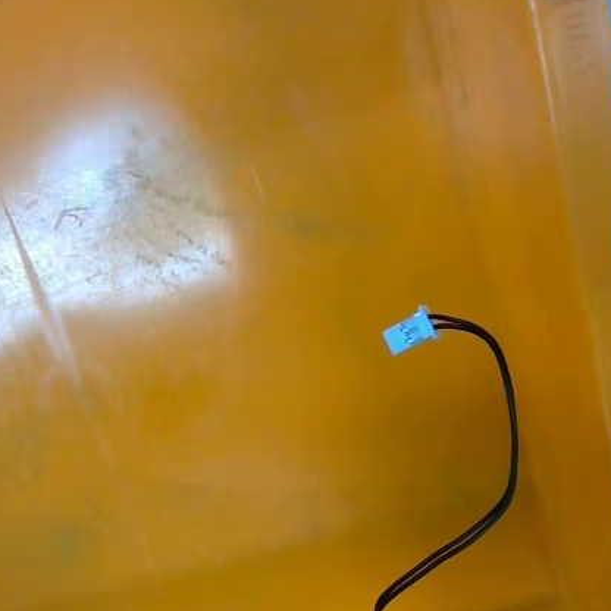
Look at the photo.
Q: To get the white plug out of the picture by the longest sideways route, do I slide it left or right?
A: left
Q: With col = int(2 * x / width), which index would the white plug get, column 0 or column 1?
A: column 1
